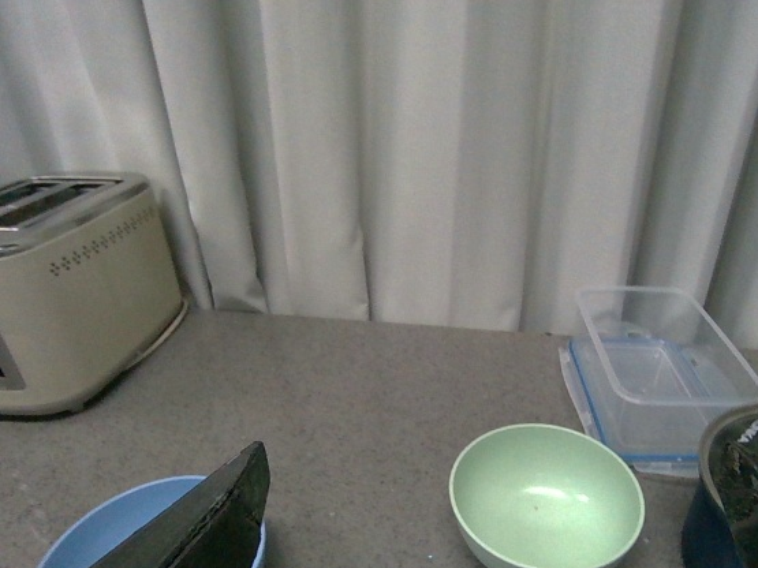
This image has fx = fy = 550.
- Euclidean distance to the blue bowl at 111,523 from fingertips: 37.3 centimetres
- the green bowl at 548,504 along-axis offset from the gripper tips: 22.9 centimetres
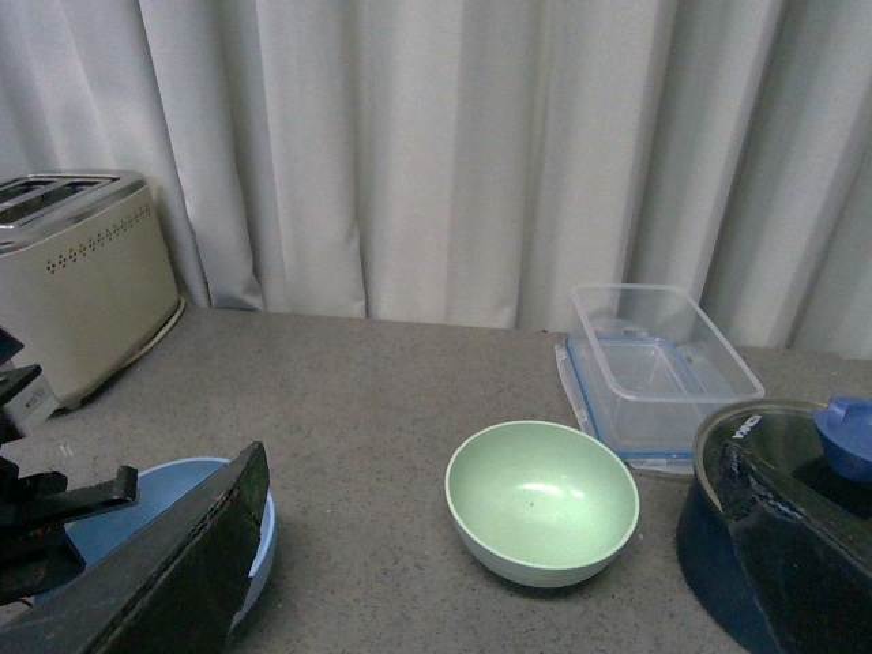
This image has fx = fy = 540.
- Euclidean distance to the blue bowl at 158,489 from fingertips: 34.9 centimetres
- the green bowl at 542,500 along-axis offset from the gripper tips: 23.2 centimetres
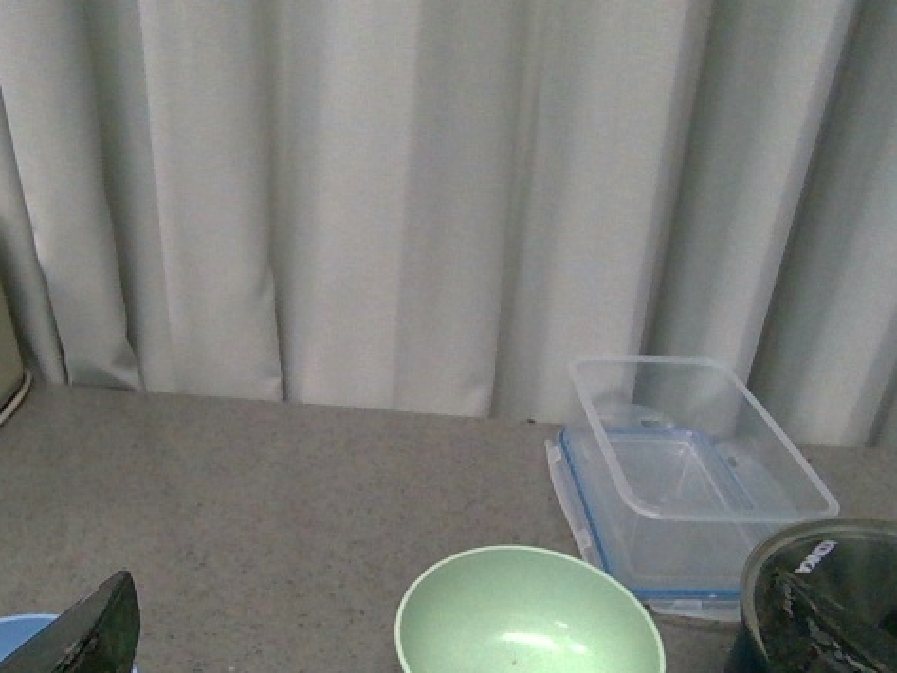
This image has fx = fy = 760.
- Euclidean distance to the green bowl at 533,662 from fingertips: 35.9 centimetres
